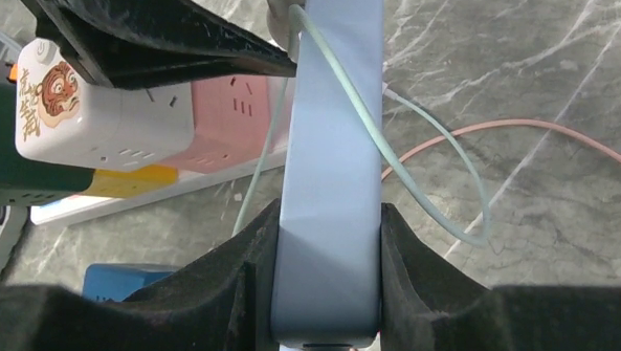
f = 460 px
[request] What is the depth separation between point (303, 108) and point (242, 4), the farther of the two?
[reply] About 234 mm
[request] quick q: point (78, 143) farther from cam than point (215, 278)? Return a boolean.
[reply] True
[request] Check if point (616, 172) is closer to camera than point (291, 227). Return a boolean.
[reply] False
